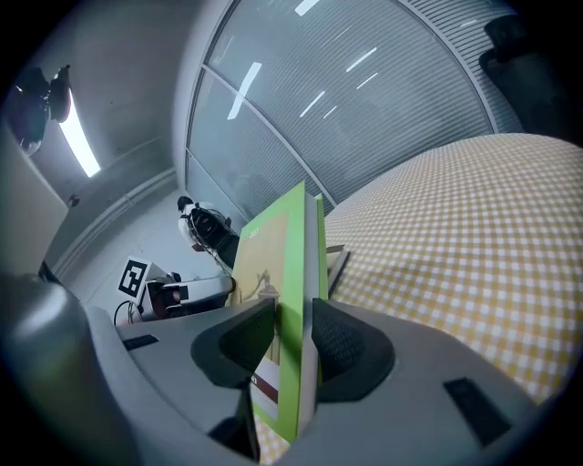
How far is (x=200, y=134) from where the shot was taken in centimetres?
113.5

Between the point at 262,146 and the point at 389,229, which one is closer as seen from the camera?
the point at 389,229

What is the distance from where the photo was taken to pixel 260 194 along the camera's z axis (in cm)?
128.2

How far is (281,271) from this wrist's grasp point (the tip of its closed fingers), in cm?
2.2

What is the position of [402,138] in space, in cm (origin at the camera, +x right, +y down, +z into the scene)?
(54.9, -47.1, 50.1)

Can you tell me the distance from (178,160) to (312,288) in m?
2.667

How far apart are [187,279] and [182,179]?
69.88 inches

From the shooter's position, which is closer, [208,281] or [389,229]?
[208,281]

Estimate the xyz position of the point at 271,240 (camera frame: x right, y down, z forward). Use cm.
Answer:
(-2.0, 0.8, 13.4)

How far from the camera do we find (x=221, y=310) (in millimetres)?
72

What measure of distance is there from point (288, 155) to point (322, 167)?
10.01 inches

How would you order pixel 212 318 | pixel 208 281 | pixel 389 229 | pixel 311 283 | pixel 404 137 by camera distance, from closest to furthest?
pixel 212 318 → pixel 311 283 → pixel 208 281 → pixel 389 229 → pixel 404 137

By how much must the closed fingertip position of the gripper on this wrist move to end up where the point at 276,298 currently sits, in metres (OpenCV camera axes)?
(-0.006, 0.003, 0.003)

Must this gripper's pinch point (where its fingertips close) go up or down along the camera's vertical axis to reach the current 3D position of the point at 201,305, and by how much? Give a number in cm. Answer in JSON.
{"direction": "down", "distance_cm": 3.3}

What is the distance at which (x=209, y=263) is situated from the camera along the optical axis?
7.587 feet

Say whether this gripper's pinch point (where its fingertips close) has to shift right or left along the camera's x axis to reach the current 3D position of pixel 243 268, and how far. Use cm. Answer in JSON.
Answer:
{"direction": "left", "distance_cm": 4.8}

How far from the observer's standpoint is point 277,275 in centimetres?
11.7

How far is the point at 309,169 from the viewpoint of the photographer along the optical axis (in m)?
0.880

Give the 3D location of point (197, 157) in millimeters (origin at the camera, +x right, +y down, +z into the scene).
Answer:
(-1202, -958, 1411)

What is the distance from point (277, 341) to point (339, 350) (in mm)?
57

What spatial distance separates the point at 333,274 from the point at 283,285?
0.194 metres

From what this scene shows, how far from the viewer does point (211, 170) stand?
1.433 metres

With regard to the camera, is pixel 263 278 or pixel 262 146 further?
pixel 262 146

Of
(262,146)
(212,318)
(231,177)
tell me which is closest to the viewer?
(212,318)

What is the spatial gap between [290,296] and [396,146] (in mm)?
850

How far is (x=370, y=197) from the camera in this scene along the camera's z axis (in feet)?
1.629

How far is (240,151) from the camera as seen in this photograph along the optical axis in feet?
3.485
